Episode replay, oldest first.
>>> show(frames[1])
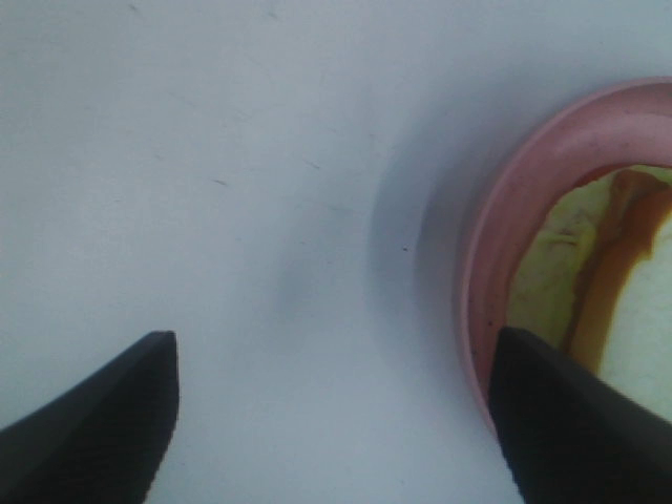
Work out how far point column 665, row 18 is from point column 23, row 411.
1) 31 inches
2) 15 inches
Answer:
2) 15 inches
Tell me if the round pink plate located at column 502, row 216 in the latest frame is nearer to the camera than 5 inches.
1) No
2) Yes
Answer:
1) No
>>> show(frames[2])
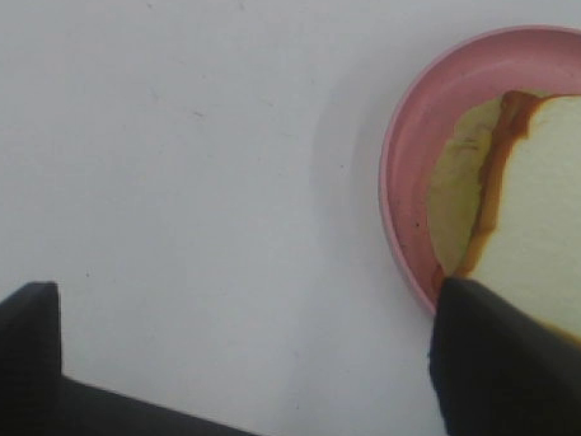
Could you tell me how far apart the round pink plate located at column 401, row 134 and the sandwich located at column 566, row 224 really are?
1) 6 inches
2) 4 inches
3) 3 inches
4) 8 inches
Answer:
2) 4 inches
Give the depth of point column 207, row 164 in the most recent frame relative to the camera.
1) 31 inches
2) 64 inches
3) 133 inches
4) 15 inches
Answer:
4) 15 inches
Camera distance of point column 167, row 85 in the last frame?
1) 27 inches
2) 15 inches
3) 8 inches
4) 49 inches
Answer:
2) 15 inches
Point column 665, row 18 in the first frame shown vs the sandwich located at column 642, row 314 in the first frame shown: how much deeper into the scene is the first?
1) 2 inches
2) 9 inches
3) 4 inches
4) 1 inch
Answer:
1) 2 inches
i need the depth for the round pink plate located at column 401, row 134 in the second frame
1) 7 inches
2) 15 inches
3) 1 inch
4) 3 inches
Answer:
2) 15 inches
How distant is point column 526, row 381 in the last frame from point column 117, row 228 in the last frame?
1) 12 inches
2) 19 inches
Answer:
1) 12 inches
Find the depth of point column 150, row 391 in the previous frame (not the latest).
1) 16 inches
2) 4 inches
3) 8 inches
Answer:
2) 4 inches
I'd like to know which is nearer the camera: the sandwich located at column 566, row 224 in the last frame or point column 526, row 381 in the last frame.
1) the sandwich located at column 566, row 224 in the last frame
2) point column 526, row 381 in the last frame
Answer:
2) point column 526, row 381 in the last frame
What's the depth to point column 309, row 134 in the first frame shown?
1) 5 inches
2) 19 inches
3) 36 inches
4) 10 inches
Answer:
4) 10 inches
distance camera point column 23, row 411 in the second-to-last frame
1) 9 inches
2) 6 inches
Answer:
1) 9 inches
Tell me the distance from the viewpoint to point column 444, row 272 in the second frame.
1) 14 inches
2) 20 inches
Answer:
1) 14 inches
